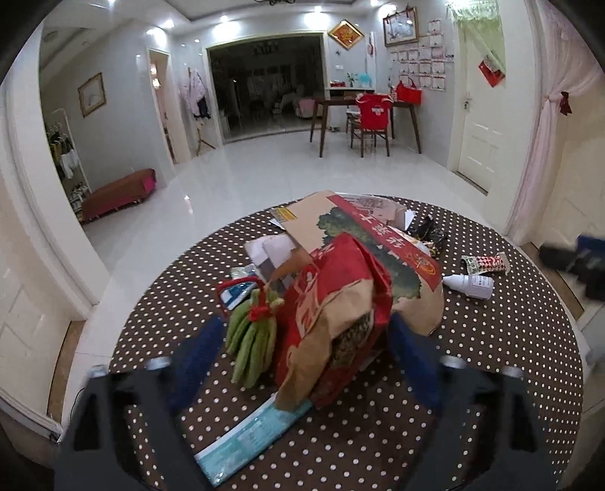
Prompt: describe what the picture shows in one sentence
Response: A wide-angle indoor view with blurry gripper parts in front of a round table piled with packaging, a bundle of green pods or vegetables and a small white bottle, with a tiled room, a desk and a chair behind.

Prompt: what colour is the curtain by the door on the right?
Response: Pale pink

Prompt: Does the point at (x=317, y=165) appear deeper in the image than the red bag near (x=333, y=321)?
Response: Yep.

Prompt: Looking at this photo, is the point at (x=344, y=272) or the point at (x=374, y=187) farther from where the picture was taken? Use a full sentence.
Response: Measured from the camera, the farther of the point at (x=344, y=272) and the point at (x=374, y=187) is the point at (x=374, y=187).

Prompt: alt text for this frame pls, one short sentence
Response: A cluttered round table with a polka-dot cloth in a bright, white-tiled home.

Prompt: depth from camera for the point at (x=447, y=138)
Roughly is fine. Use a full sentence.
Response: Along the camera's viewing axis, the point at (x=447, y=138) is 2.2 m out.

